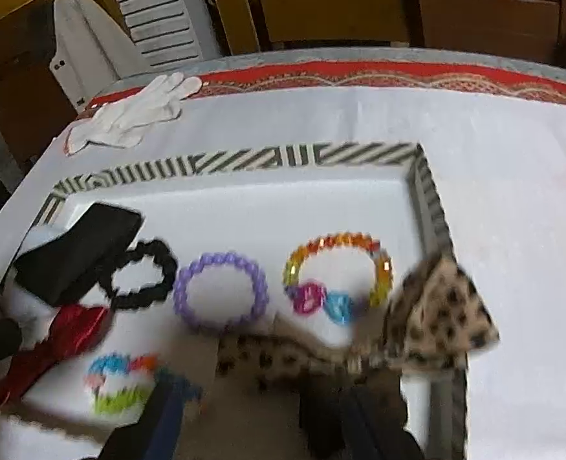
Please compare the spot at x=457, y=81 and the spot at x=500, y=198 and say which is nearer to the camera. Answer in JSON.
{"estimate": "spot at x=500, y=198"}
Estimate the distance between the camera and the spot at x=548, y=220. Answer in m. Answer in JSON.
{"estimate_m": 0.266}
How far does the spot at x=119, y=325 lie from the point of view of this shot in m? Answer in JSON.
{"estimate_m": 0.260}
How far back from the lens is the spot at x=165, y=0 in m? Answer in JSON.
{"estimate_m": 0.918}
